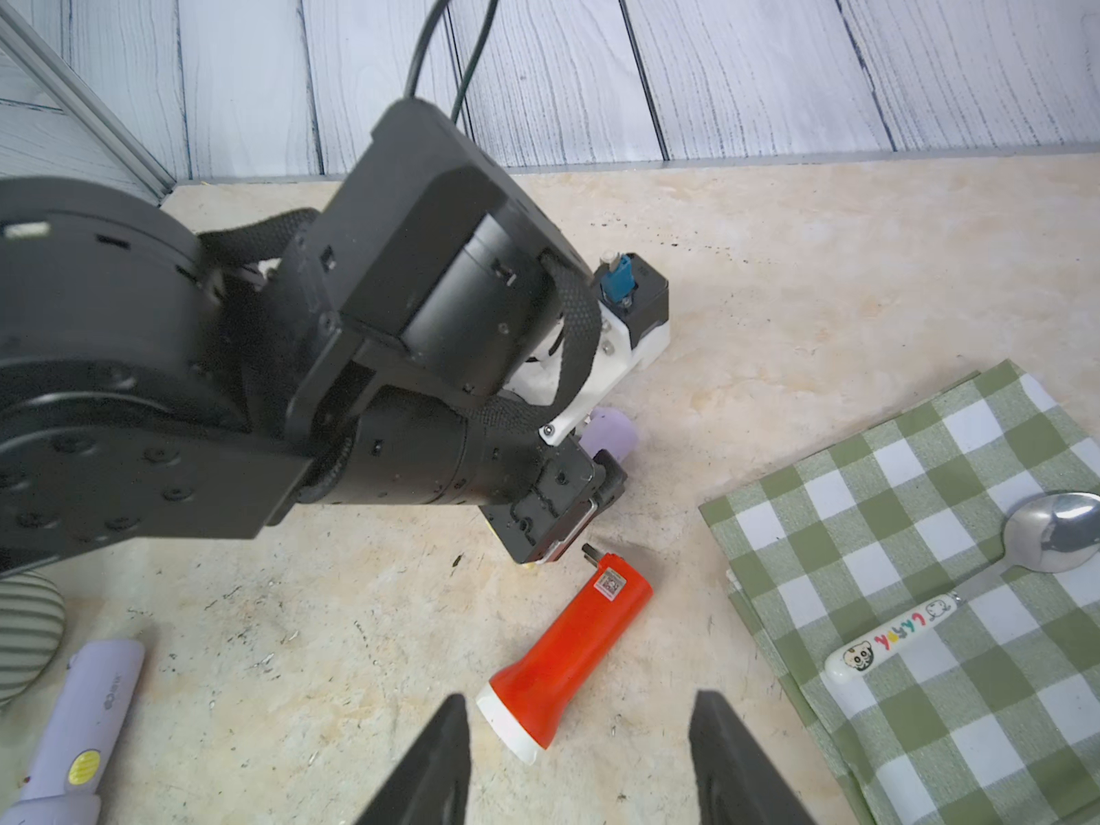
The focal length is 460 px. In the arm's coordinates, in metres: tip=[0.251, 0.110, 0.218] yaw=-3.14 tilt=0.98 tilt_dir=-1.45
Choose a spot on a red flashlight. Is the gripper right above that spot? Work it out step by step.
Red flashlight: pixel (570, 650)
Where the gripper would land: (647, 714)
Offset right in the image ≈ -0.041 m
Offset up in the image ≈ 0.029 m
Image right, in the arm's axes = (cos(yaw), sin(yaw)) = (cos(-3.14), sin(-3.14)) = (-1.000, -0.002)
Image up, in the arm's axes = (-sin(yaw), cos(yaw)) = (0.002, -1.000)
Move = offset right × image right + offset up × image up = -0.041 × (-1.000, -0.002) + 0.029 × (0.002, -1.000) = (0.041, -0.029) m
Goal = tip + move = (0.251, 0.110) + (0.041, -0.029) = (0.292, 0.081) m
Distance to move = √(0.041² + (-0.029)²) = 0.050 m
Lined up (within 0.02 m)? 0.050 ≥ 0.02, so no
